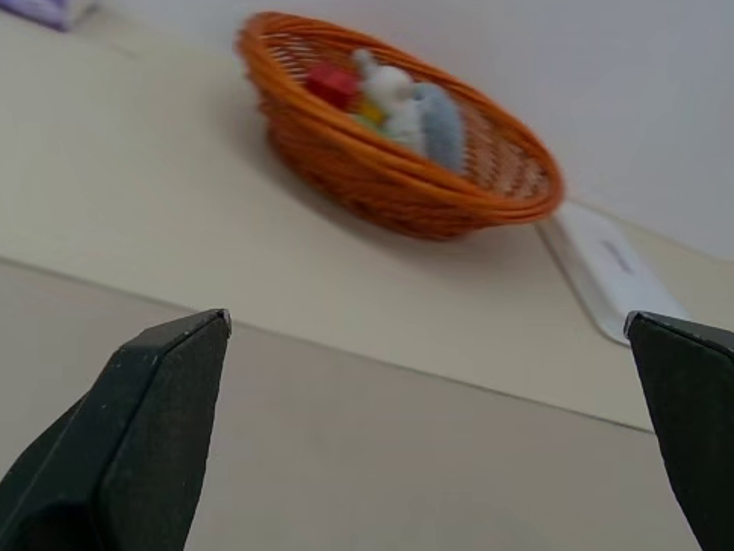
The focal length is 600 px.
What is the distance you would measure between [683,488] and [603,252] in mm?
489

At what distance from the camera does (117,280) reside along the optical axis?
285 mm

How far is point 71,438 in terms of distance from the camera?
0.064 m

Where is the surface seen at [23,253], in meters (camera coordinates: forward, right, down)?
(0.274, -0.156, -0.010)

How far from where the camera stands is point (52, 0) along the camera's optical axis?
0.483 metres

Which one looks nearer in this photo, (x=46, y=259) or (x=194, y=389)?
(x=194, y=389)

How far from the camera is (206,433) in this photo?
9.1cm

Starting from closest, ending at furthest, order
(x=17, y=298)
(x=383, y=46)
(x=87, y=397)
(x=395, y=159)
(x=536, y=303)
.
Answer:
(x=87, y=397)
(x=17, y=298)
(x=395, y=159)
(x=536, y=303)
(x=383, y=46)

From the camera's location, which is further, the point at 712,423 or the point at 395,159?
the point at 395,159

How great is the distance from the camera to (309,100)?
38.3 cm

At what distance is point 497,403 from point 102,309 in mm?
211

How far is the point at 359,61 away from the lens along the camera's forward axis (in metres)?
0.456

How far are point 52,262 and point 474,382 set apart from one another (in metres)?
0.227

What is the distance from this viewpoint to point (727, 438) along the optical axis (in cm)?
7.4

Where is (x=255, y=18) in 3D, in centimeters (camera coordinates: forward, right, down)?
(47.0, -8.6, -19.8)

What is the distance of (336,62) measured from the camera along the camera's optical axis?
56.0cm

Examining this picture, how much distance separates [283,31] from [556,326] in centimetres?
33.0

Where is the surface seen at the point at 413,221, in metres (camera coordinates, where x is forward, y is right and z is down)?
(0.432, 0.034, -0.038)

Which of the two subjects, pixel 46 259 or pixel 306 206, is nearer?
pixel 46 259

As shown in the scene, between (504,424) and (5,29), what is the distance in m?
0.456

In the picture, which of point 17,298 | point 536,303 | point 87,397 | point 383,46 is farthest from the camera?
point 383,46

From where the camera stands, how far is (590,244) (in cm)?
54.3

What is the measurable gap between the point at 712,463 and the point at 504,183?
49.7cm
